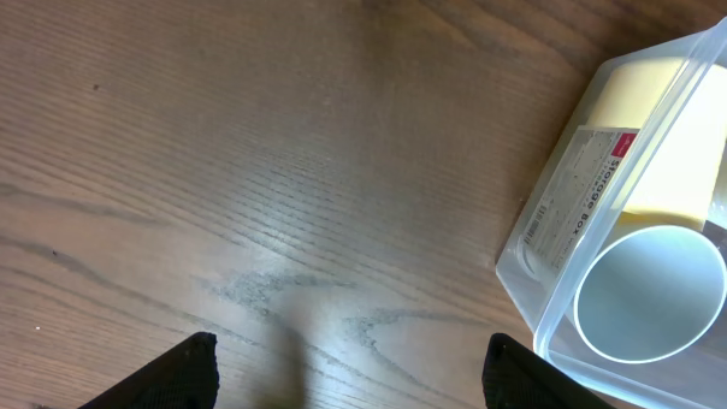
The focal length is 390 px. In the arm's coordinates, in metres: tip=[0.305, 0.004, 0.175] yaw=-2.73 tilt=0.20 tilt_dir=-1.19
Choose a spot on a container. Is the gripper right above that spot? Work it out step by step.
Container: at (674, 385)
Going straight down, the gripper lands at: (342, 197)
Error right in the picture ~ 0.198 m
Error up in the picture ~ -0.098 m
Picture right, in the arm's axes = (cos(yaw), sin(yaw)) = (cos(-2.73), sin(-2.73)) = (-0.916, -0.400)
Picture up, in the arm's axes = (-sin(yaw), cos(yaw)) = (0.400, -0.916)
Move = error right * picture right + error up * picture up = 0.198 * (-0.916, -0.400) + (-0.098) * (0.400, -0.916) = (-0.221, 0.011) m
Target = tip + move = (0.305, 0.004) + (-0.221, 0.011) = (0.084, 0.015) m
Length of the move = sqrt((-0.221)**2 + 0.011**2) = 0.221 m
Lined up (within 0.02 m)? 0.221 >= 0.02, so no
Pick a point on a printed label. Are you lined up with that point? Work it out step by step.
Printed label: at (600, 144)
Going straight down, the gripper lands at: (342, 197)
Error right in the picture ~ 0.138 m
Error up in the picture ~ 0.042 m
Picture right, in the arm's axes = (cos(yaw), sin(yaw)) = (cos(-2.73), sin(-2.73)) = (-0.916, -0.400)
Picture up, in the arm's axes = (-sin(yaw), cos(yaw)) = (0.400, -0.916)
Move = error right * picture right + error up * picture up = 0.138 * (-0.916, -0.400) + 0.042 * (0.400, -0.916) = (-0.110, -0.094) m
Target = tip + move = (0.305, 0.004) + (-0.110, -0.094) = (0.195, -0.090) m
Length of the move = sqrt((-0.110)**2 + (-0.094)**2) = 0.145 m
Lined up (within 0.02 m)? 0.145 >= 0.02, so no
